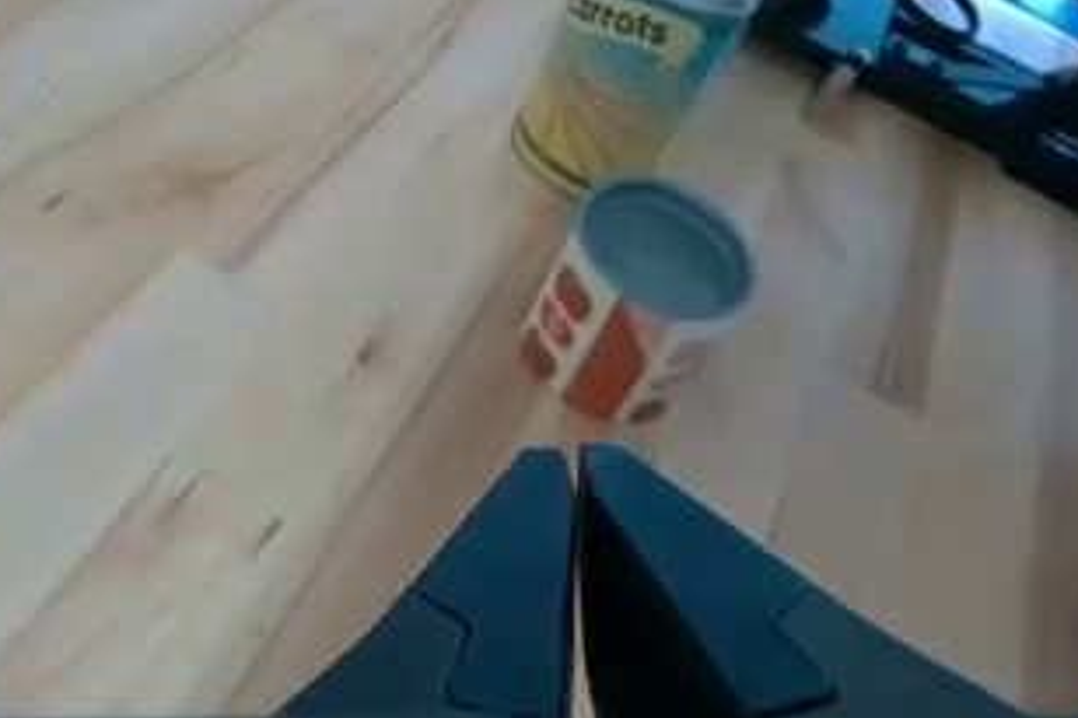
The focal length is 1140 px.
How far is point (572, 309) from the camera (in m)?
0.370
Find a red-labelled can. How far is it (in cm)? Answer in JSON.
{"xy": [652, 281], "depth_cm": 36.0}
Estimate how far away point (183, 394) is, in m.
0.346
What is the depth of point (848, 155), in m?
0.546
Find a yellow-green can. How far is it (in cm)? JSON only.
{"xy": [659, 5], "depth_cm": 39.9}
